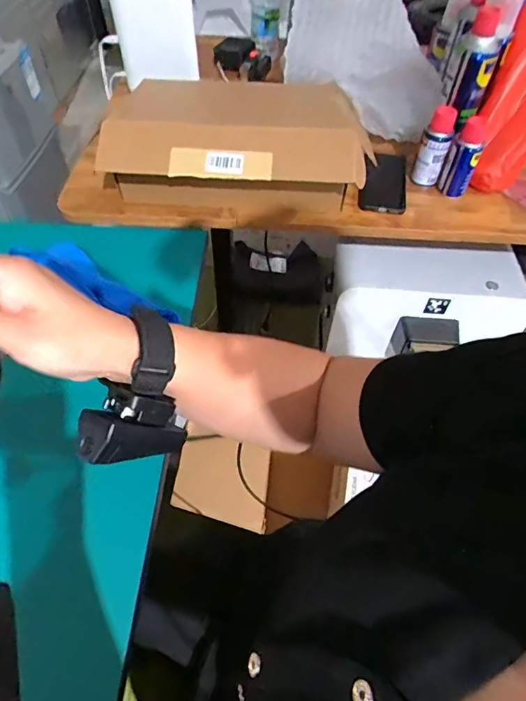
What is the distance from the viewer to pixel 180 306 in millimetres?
566

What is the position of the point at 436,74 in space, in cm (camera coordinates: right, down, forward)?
(29.1, -46.4, 77.2)

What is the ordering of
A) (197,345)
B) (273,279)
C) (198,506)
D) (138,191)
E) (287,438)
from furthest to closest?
1. (273,279)
2. (198,506)
3. (138,191)
4. (287,438)
5. (197,345)

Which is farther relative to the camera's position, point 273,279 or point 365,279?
point 273,279

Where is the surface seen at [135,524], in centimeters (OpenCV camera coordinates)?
(-11.5, 15.7, 41.5)

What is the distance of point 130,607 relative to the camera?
0.381 metres

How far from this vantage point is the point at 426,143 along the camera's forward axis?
28.18 inches

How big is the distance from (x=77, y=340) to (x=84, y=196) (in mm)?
537

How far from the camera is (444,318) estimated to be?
926 mm

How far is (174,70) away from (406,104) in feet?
1.492

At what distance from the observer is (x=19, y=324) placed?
258mm

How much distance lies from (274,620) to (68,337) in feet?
1.304

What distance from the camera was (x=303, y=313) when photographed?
167.2 centimetres

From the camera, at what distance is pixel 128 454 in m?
0.302

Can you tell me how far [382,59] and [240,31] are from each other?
1.159m

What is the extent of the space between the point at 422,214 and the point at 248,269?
2.843 ft

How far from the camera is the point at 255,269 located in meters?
1.561

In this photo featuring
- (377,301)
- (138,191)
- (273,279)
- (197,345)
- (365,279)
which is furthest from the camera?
(273,279)

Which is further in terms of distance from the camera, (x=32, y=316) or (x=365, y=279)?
(x=365, y=279)

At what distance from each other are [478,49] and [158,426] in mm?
696

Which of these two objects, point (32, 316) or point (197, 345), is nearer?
point (32, 316)

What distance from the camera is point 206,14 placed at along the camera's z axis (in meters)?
1.689

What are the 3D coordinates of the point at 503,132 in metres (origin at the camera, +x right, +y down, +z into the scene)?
(0.400, -0.363, 0.765)
